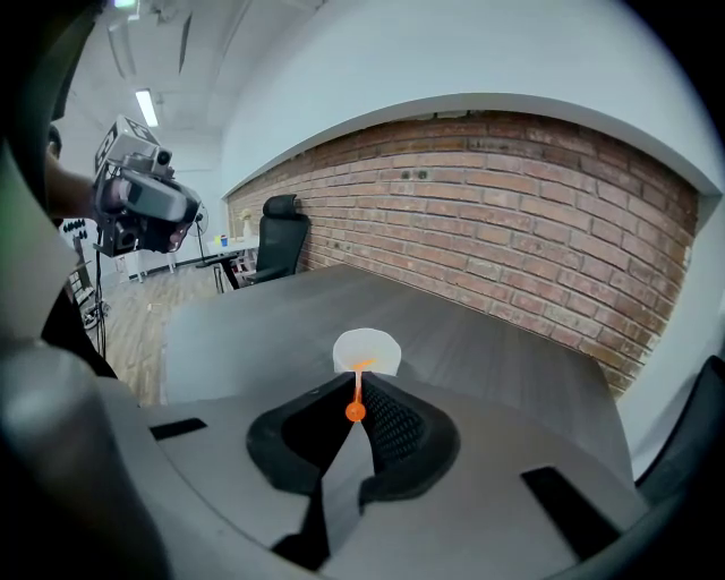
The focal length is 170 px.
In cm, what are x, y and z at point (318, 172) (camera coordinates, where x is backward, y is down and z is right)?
(-90.9, -70.2, -26.4)

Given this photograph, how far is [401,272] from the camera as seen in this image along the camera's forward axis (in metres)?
0.72

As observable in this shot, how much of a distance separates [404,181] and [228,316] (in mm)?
764

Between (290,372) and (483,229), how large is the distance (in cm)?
65.2

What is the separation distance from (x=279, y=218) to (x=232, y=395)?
48.70 inches

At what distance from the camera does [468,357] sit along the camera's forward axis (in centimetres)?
33.9

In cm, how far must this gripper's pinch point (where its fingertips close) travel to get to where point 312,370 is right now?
22.7

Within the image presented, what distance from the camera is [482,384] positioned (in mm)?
270

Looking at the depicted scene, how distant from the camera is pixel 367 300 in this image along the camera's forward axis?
1.837 feet

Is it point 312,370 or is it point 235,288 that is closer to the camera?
point 312,370

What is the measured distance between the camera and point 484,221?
46.2 cm

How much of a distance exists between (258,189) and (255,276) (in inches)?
59.34

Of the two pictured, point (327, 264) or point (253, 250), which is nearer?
point (327, 264)

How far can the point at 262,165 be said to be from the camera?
1.13 meters

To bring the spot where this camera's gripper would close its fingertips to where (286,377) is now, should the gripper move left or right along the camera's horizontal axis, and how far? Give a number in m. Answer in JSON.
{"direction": "left", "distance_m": 0.129}

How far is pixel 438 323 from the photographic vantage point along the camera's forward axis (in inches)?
18.17

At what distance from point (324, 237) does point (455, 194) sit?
755 millimetres

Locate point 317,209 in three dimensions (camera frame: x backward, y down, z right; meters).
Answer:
(-0.996, -0.496, -0.279)

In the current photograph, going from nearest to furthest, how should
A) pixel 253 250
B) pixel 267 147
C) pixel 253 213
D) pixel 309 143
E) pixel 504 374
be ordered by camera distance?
1. pixel 504 374
2. pixel 309 143
3. pixel 267 147
4. pixel 253 250
5. pixel 253 213

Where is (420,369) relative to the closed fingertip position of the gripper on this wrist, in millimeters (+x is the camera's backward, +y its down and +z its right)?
(-203, 108, 122)

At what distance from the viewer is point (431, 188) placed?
1.792 feet

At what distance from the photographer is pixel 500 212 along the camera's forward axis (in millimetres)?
421

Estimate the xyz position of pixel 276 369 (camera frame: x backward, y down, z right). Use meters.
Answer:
(-0.282, 0.152, -0.159)

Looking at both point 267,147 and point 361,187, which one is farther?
point 267,147

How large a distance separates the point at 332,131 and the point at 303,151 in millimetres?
360

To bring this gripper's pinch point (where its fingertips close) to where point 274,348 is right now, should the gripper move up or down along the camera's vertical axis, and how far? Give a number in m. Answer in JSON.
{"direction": "down", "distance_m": 0.075}

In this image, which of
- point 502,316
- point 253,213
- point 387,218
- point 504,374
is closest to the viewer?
point 504,374
